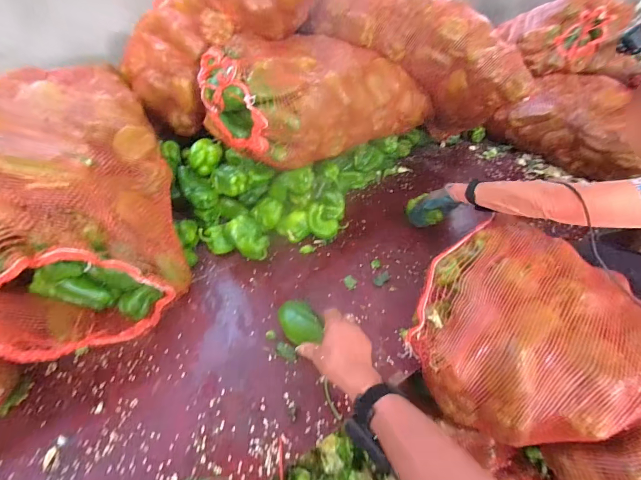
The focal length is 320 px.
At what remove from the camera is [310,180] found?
903 mm

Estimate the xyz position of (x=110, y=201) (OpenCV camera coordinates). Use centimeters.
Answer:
(-40.5, -7.5, 62.1)

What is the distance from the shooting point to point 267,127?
2.489 ft

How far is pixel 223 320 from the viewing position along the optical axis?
0.718 m

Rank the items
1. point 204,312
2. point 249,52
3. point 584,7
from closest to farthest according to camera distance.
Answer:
1. point 204,312
2. point 249,52
3. point 584,7

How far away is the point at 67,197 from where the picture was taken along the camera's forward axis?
0.560 meters

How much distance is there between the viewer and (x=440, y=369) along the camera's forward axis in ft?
1.879

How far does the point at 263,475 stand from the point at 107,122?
0.726 m

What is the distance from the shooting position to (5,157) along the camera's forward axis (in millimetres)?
506

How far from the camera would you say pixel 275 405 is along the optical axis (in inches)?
22.85

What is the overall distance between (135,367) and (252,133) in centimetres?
56.6

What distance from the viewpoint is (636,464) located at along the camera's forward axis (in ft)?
1.591

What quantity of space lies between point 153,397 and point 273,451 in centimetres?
24.1

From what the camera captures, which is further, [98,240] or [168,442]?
[98,240]

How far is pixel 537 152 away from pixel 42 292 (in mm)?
1674

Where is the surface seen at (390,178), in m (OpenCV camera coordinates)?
(0.261, -0.231, 1.199)

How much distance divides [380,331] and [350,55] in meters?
0.799

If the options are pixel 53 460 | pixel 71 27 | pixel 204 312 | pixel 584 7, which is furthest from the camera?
pixel 584 7

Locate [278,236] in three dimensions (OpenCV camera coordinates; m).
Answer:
(-0.124, -0.010, 0.937)

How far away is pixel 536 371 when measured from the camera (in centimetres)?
54.1

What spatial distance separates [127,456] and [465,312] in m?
0.631

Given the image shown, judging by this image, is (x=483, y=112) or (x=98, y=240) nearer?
(x=98, y=240)

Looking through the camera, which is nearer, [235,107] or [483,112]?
[235,107]
